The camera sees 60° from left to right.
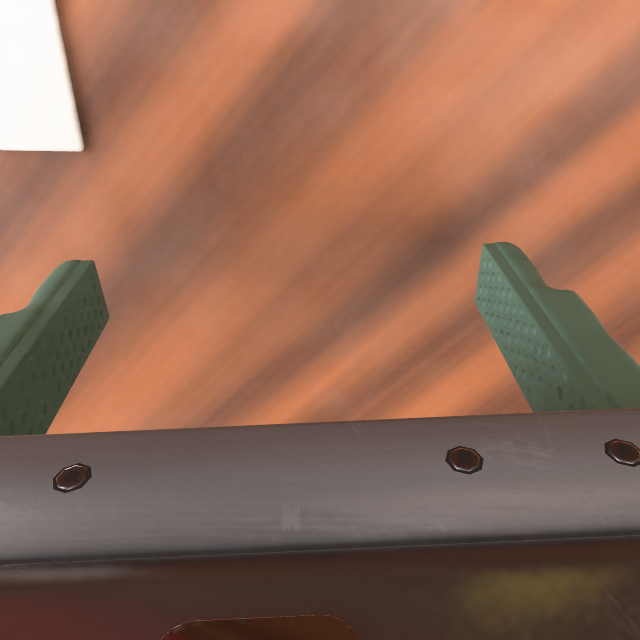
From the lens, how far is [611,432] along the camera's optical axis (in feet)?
0.24

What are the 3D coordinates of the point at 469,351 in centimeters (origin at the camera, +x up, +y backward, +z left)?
(-1.2, -21.6, -5.9)

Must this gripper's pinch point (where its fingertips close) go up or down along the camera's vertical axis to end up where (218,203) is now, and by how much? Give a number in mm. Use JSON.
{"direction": "up", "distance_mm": 27}

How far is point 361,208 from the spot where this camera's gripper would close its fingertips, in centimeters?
3.9

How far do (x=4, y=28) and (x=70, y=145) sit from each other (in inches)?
1.29

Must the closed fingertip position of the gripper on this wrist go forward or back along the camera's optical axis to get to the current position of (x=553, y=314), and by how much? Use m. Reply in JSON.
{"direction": "back", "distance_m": 0.040}

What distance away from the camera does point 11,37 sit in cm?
15.0

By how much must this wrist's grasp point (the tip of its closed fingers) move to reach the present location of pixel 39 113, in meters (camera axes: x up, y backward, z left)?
(0.049, 0.002, 0.073)

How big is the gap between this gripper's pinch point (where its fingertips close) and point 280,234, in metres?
0.03

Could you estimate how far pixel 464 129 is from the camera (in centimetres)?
17.0

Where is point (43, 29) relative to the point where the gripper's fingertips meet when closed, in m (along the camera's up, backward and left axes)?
(0.067, 0.014, 0.066)

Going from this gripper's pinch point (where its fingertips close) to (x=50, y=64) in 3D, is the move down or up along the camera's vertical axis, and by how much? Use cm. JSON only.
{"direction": "up", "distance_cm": 6.0}

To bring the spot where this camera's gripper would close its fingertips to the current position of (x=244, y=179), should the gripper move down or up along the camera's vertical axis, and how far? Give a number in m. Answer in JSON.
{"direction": "up", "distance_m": 0.033}

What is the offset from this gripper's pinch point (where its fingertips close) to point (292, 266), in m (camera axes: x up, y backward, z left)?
(0.007, -0.031, 0.001)

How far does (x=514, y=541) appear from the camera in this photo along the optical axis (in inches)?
2.46

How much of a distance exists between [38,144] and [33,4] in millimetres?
38

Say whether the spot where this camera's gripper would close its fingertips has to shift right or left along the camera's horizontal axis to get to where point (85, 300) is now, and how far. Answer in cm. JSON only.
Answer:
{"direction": "left", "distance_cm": 5.5}

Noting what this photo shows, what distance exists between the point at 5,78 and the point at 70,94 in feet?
0.06

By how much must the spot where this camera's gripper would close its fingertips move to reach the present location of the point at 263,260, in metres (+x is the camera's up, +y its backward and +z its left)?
(0.009, -0.029, 0.011)

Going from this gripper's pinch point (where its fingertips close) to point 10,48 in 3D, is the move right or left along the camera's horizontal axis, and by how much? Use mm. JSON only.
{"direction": "left", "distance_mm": 76}
